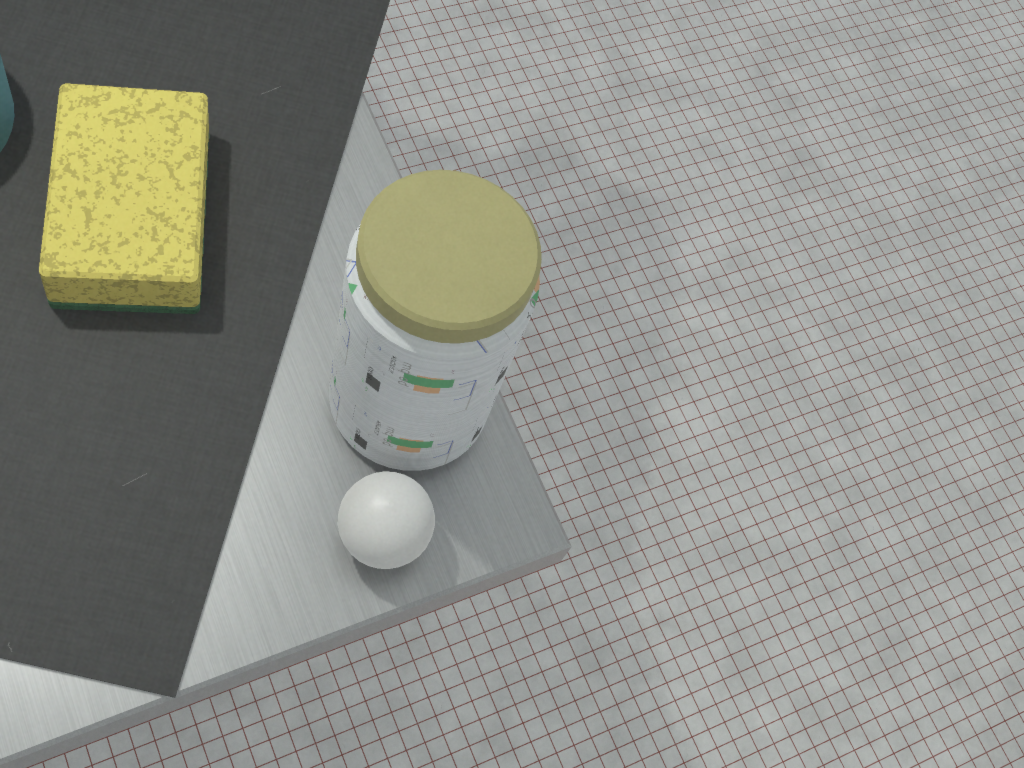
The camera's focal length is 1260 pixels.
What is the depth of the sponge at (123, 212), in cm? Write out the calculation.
Physical size ≈ 11.0 cm
Edge pixels: (118, 310), (130, 88)
Apparent size = √((130 − 118)² + (310 − 88)²) = 222 px
Distance from the camera = focal length × physical size ÷ apparent size = 1260 × 11.0 ÷ 222 = 62.4 cm
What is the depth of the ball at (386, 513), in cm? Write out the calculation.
Physical size ≈ 4.1 cm
Edge pixels: (386, 472), (386, 568)
Apparent size = 568 − 472 = 96 px
Distance from the camera = focal length × physical size ÷ apparent size = 1260 × 4.1 ÷ 96 = 53.8 cm
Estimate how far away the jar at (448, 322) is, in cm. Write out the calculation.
Physical size ≈ 7.4 cm
Edge pixels: (340, 307), (523, 333)
Apparent size = √((523 − 340)² + (333 − 307)²) = 185 px
Distance from the camera = focal length × physical size ÷ apparent size = 1260 × 7.4 ÷ 185 = 50.4 cm
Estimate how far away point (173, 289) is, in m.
0.578
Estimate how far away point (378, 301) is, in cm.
46.7
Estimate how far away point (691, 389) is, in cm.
158.7
